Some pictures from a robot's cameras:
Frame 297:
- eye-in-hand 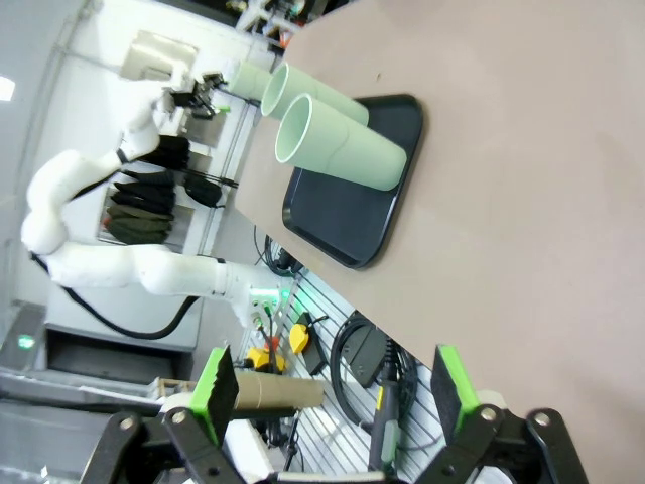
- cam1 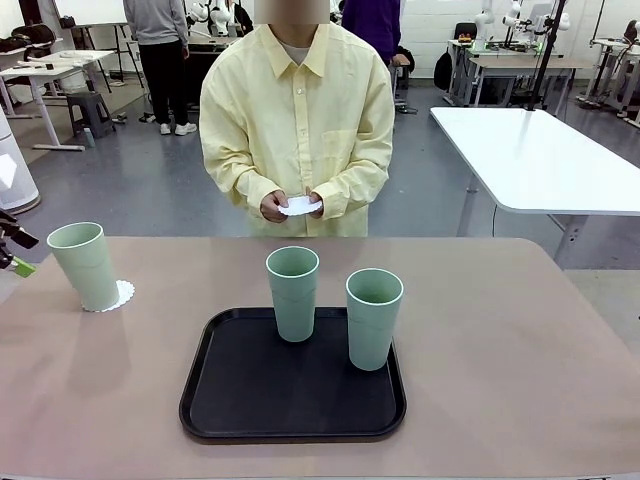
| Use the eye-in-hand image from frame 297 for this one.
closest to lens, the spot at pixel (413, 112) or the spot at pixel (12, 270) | The spot at pixel (413, 112). |
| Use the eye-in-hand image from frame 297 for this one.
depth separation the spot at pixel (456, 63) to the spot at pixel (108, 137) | 3.1 meters. |
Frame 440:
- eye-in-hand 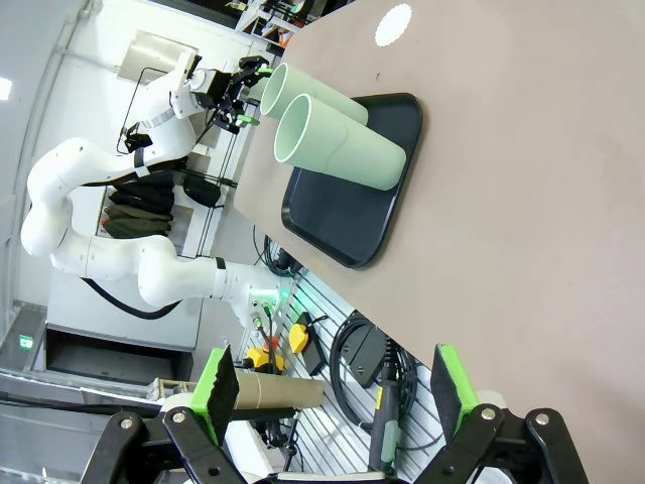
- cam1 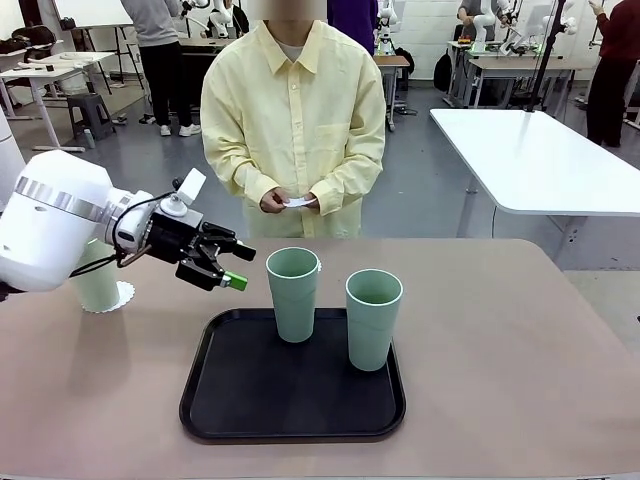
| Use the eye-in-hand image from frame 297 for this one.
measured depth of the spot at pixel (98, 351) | 4.3 meters. |
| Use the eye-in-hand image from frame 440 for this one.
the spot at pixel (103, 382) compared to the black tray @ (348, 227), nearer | The black tray @ (348, 227). |
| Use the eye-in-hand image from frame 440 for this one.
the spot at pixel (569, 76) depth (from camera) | 0.3 meters. |
